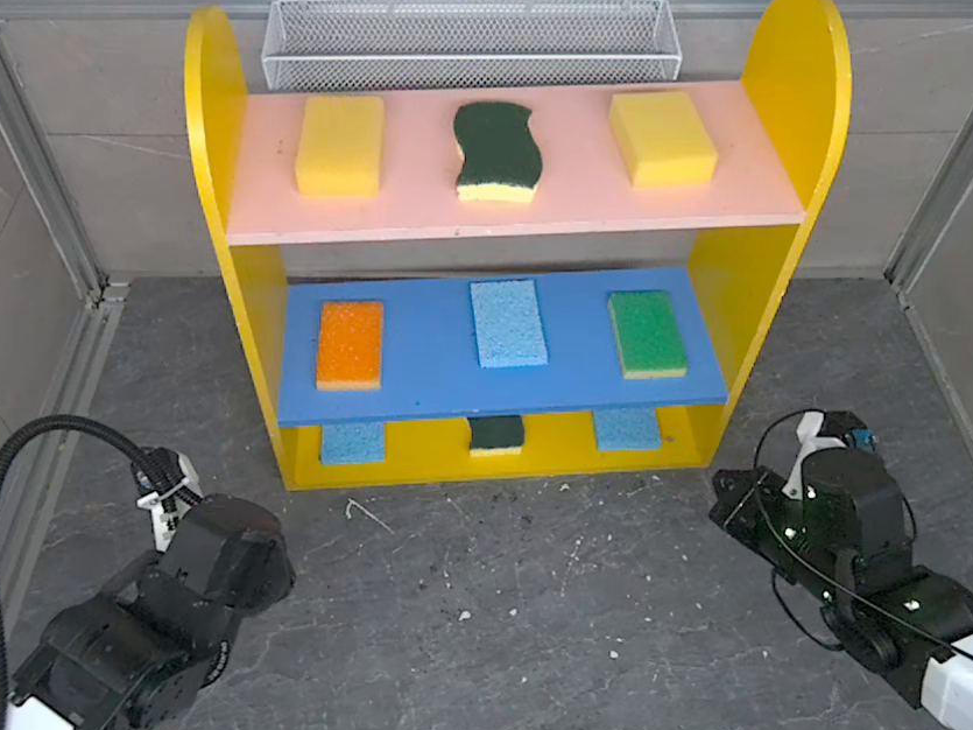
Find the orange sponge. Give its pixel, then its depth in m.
(350, 335), 0.956 m
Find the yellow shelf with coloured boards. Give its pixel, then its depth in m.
(531, 281), 1.006 m
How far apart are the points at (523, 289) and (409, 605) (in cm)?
38.1
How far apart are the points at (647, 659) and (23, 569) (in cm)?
70.0
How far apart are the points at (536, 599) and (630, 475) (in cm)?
20.4
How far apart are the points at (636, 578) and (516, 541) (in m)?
0.138
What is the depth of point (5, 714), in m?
0.468
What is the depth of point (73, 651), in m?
0.488
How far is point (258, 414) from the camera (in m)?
0.887
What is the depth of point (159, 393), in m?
1.106
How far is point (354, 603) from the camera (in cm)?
92.5
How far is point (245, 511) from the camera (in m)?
0.600
